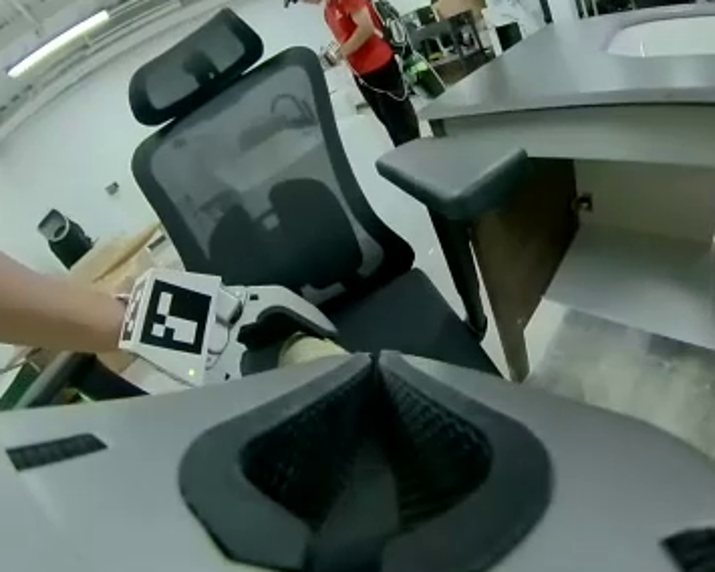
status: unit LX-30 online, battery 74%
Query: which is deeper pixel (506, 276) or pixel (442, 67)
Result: pixel (442, 67)
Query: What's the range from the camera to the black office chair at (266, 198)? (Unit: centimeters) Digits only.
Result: 63.0
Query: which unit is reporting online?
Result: LX-30
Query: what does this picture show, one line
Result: A gripper's view of a workspace with a black mesh chair, a grey desk, an arm wearing a marker-tagged device and a person in red further back.
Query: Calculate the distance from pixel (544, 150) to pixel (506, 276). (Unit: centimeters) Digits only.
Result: 31.7
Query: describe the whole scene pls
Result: A grey gripper fills the bottom of the view, with a black mesh-backed chair just beyond it. An arm reaches in from the left with a white device at the wrist carrying a black-and-white square marker. To the right is a grey desk with an open space under it, and someone in a red top stands in the background.
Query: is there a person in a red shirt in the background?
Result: Yes, near the top.
